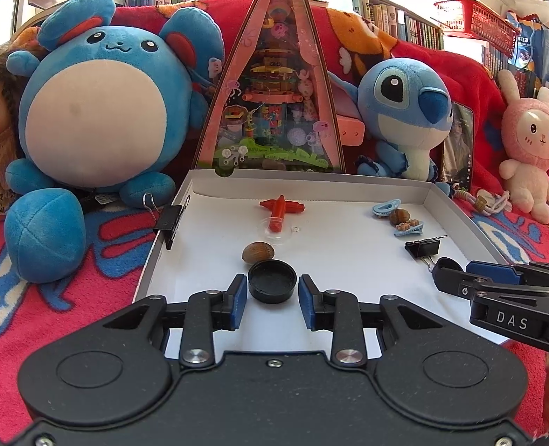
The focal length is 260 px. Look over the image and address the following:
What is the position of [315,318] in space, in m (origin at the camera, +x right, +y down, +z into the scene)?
(0.017, 0.039, 0.101)

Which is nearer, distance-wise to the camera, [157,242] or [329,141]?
[157,242]

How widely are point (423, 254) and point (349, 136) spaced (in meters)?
0.164

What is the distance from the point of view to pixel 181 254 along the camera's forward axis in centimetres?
19.8

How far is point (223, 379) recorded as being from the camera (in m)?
0.052

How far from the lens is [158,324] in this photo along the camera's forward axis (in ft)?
0.256

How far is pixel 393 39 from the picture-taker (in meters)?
0.309

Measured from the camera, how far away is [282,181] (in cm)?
27.7

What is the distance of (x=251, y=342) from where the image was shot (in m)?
0.147

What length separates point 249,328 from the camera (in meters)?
0.156

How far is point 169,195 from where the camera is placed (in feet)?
0.852

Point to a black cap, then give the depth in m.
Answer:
[272, 282], 0.178 m

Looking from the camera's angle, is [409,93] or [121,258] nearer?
[121,258]

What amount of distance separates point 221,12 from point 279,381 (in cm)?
37.4

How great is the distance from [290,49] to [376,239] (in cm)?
20.7

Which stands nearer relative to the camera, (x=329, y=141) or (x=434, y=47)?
(x=329, y=141)

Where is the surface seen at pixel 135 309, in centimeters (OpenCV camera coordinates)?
(-5.0, 3.2, 8.1)

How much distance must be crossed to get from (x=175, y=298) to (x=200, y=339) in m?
0.108
